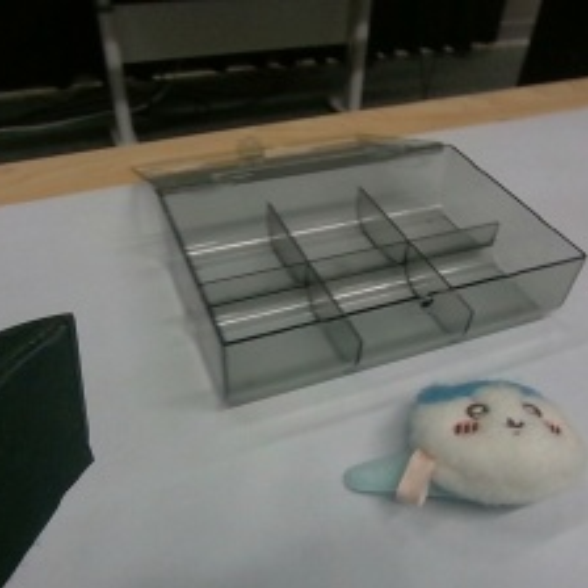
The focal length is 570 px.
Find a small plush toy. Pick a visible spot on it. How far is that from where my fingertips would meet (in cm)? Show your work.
Where the fingertips would meet: at (358, 353), depth ≈ 11.4 cm
Small plush toy: at (497, 452), depth ≈ 20.4 cm
Forward = object depth - fingertip depth = 20.4 - 11.4 = 9.0 cm
Right of the fingertips ≈ 5.7 cm
Down from the fingertips ≈ 4.2 cm
Total distance = √(forward² + right² + down²) = √(9.0² + 5.7² + 4.2²) = 11.5 cm
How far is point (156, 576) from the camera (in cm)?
19.4
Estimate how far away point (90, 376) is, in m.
0.26
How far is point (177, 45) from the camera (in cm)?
165.4
